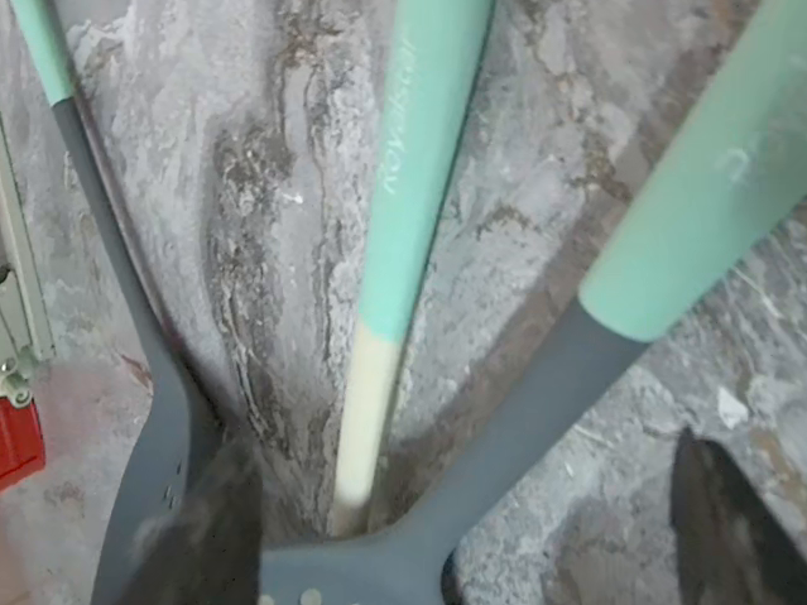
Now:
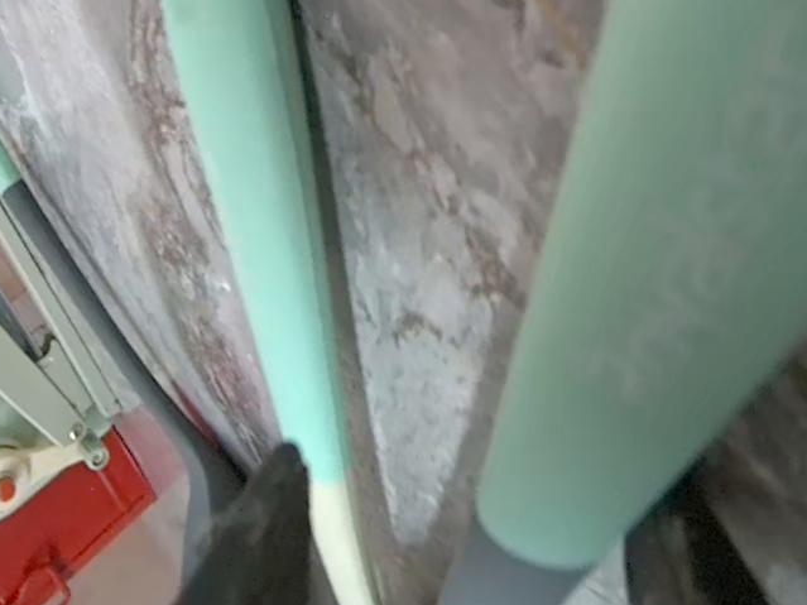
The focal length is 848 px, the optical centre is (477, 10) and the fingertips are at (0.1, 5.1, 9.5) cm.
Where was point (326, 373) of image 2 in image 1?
[413, 252]
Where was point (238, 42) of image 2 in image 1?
out of view
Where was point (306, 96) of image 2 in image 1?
[485, 28]
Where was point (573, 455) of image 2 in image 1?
[685, 231]
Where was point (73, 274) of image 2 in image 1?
[99, 192]
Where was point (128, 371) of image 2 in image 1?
[127, 291]
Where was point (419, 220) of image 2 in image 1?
[545, 128]
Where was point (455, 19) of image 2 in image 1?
out of view
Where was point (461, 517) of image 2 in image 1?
[485, 390]
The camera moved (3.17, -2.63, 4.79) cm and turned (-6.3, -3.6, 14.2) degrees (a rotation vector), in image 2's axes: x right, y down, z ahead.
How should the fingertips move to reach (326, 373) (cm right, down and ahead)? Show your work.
Match in image 1: (413, 252)
Lens distortion: small
Without the rotation = (413, 252) rotated by (6.3, 3.6, -14.2) degrees = (515, 156)
Parallax in y = 156 − 373 = -217 px
Pixels from centre = 156 − 10 = 146 px
Depth = (focal length × move down − pixels from centre × move ahead) / parallax = (848 × (-2.63) − 146 × 4.79) / (-217) = (-2230.24 − 699.34) / (-217) = -2929.58 / (-217) = 13.5 cm
Right of the camera ≈ -2.4 cm
Down from the camera ≈ 5.4 cm
Offset = (right, down, depth) − fingertips = (-2.4, 5.4, 13.5) − (0.1, 5.1, 9.5) = (-2.5, 0.3, 4.0) cm
Is that point where the fingertips would close? no
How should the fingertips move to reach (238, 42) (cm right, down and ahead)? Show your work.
Match in image 1: out of view, so can't triangulate
Estimated depth ≈ 10.4 cm
Right of the camera = (x − centre x) × depth / focal length = (238 − 477) × 10.4 / 848 = -2.9 cm
Down from the camera = (y − centre y) × depth / focal length = (42 − 10) × 10.4 / 848 = 0.4 cm
Offset = (right, down, depth) − fingertips = (-2.9, 0.4, 10.4) − (0.1, 5.1, 9.5) = (-3.0, -4.7, 0.9) cm
Is that point where the fingertips would close? no
